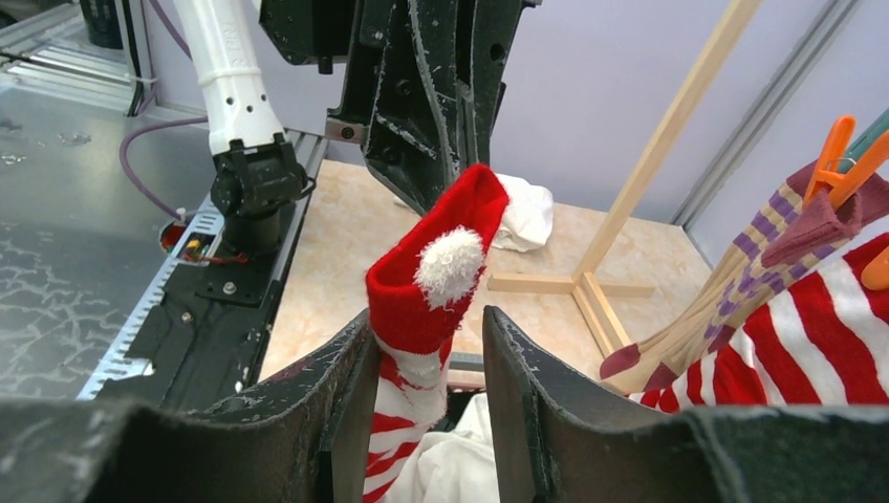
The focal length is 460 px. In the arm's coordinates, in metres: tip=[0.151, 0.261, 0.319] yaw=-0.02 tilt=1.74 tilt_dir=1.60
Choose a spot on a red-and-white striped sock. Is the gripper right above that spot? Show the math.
Red-and-white striped sock: pixel (804, 355)
Where the gripper would land: below the image
Offset right in the image ≈ 0.199 m
Offset up in the image ≈ 0.041 m
Image right, in the arm's axes = (cos(yaw), sin(yaw)) = (cos(-0.02), sin(-0.02)) = (1.000, -0.020)
Image up, in the arm's axes = (-sin(yaw), cos(yaw)) = (0.020, 1.000)
Move = offset right × image right + offset up × image up = 0.199 × (1.000, -0.020) + 0.041 × (0.020, 1.000) = (0.200, 0.037) m
New position = tip + move = (0.151, 0.261) + (0.200, 0.037) = (0.351, 0.298) m
Length of the move = √(0.200² + 0.037²) = 0.203 m
Lined up (within 0.02 m)? 0.203 ≥ 0.02, so no
